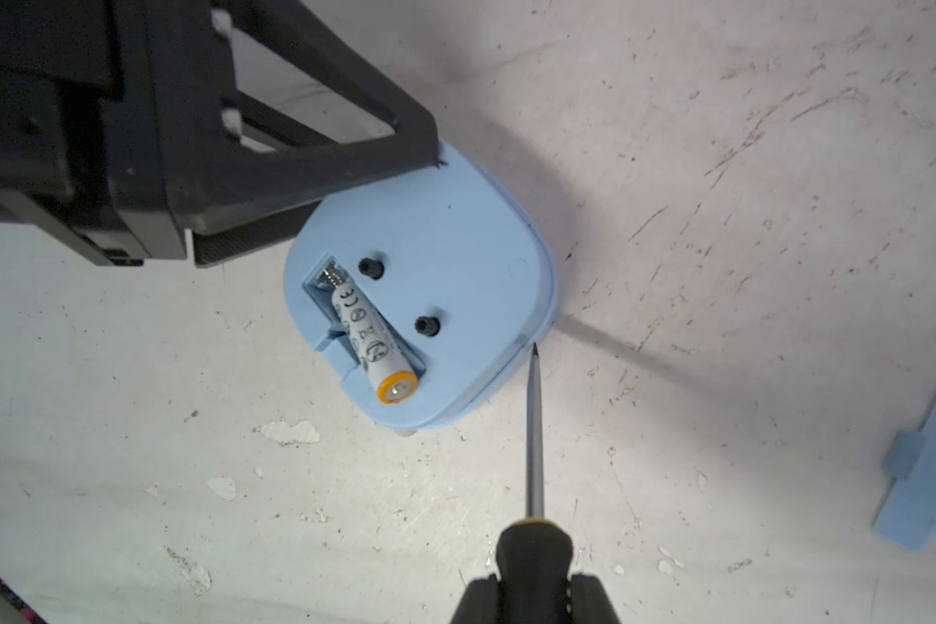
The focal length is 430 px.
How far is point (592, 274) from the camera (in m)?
0.18
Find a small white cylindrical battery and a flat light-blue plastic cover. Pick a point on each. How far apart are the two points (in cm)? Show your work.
Small white cylindrical battery: pixel (369, 334), depth ≈ 15.1 cm
Flat light-blue plastic cover: pixel (933, 464), depth ≈ 15.2 cm
Gap in the image plane ≈ 20.6 cm
Depth gap = 15.2 − 15.1 = 0.1 cm
Straight-line distance = √(gap in the image plane² + depth gap²) = √(20.6² + 0.1²) = 20.6 cm
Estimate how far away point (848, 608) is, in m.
0.16
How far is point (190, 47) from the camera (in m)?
0.09
